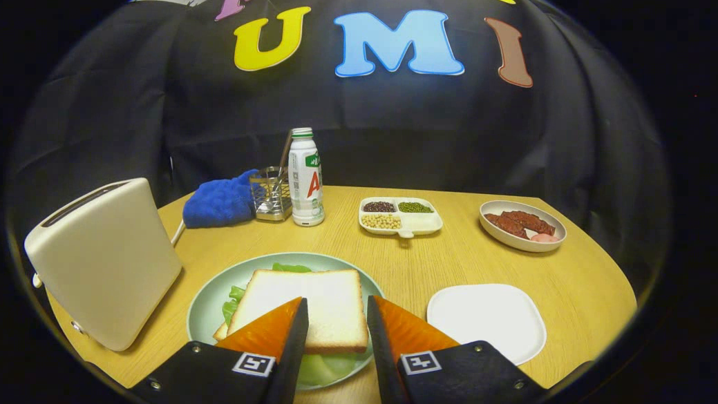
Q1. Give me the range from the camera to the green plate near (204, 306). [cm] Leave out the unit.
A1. 18.2

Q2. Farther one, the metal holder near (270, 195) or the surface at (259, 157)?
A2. surface at (259, 157)

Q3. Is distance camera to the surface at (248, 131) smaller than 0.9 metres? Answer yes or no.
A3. Yes

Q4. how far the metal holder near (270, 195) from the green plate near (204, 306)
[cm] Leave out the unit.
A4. 30.3

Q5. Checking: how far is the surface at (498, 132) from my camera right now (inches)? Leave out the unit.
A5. 21.0

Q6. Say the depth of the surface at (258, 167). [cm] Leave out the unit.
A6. 70.2

